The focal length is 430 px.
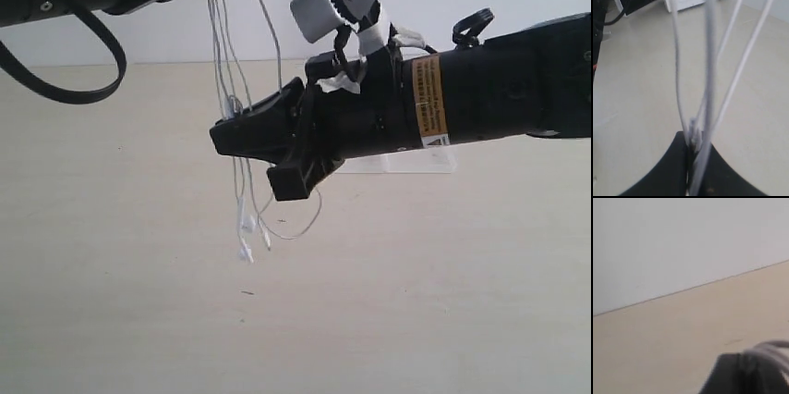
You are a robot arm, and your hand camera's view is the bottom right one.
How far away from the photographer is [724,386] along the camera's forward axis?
9.6 centimetres

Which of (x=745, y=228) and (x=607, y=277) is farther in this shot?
(x=745, y=228)

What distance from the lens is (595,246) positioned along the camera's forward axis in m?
0.588

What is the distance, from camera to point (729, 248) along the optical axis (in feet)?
2.400

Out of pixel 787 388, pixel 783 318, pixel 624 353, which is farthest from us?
pixel 783 318

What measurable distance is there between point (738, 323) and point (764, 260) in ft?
0.597

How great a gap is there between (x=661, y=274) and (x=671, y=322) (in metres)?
0.078

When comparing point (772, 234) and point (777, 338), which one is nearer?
point (777, 338)

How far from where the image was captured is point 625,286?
0.659 metres

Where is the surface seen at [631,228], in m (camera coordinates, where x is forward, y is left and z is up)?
(0.601, 0.081, 0.093)

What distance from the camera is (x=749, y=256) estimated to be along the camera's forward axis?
775 mm

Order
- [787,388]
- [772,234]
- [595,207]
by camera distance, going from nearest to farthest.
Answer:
[787,388] → [595,207] → [772,234]

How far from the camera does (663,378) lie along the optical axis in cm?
57.3

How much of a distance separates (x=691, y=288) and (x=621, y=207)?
0.711ft

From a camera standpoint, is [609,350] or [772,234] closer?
[609,350]

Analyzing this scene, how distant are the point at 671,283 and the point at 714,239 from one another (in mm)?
99

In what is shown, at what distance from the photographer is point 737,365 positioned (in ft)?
0.351

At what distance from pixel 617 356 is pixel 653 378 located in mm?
62

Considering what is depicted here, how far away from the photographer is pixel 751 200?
693 mm

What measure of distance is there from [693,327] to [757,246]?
0.210 metres

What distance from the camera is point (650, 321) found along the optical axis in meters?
0.663

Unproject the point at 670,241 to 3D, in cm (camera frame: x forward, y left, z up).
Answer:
(65.2, 3.1, 8.2)

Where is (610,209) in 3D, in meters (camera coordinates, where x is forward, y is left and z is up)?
(0.566, 0.102, 0.113)
